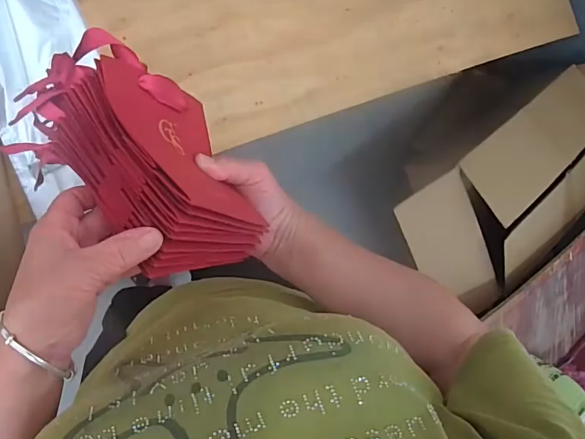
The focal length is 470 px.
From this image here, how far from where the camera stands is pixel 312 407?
0.224m

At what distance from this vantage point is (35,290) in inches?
9.50

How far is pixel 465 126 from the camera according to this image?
4.752 ft

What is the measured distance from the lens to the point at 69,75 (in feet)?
1.027

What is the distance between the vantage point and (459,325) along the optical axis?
0.370 metres

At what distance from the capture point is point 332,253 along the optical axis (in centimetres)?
40.5

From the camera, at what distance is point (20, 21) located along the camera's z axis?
2.010 ft

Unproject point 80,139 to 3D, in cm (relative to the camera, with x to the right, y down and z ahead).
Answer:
(-14.4, -5.6, 29.8)

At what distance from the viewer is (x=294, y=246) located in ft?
1.359

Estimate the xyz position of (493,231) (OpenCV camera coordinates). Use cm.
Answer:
(47.2, 2.7, 101.7)

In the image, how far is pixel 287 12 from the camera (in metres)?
0.776
